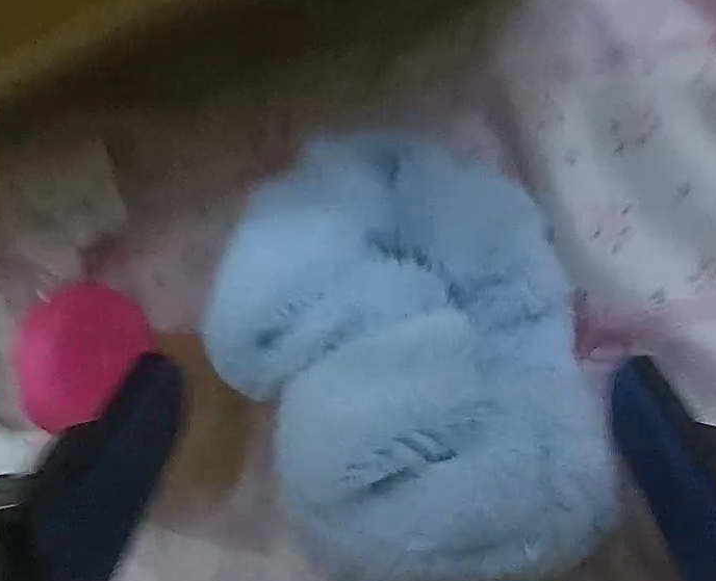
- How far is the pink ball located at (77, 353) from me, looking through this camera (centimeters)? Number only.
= 17
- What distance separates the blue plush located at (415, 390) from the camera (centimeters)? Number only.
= 9
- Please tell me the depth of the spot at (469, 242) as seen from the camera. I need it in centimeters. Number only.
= 11
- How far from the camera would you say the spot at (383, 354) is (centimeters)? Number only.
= 9
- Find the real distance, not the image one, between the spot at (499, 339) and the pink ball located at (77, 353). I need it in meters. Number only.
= 0.13
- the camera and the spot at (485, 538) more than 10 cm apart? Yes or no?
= no
